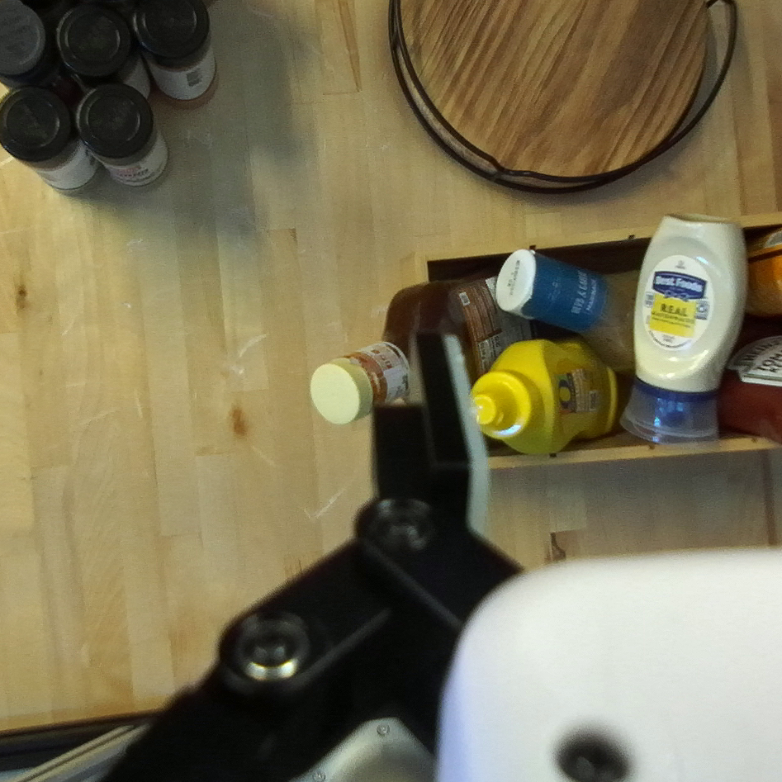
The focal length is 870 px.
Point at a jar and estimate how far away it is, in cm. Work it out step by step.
Position in the image: (188, 74)
Edge pixels: (144, 53), (209, 37)
Size in the image = sqrt((209 - 144)**2 + (53 - 37)**2) = 67 px
True size ~ 3.9 cm
Distance = focal length * true size / size in the image = 870 * 3.9 / 67 = 50.6 cm
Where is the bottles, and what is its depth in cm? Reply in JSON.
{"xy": [687, 308], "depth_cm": 51.4}
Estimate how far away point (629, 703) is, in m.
0.076
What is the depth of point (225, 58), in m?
0.618
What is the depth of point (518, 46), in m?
0.614
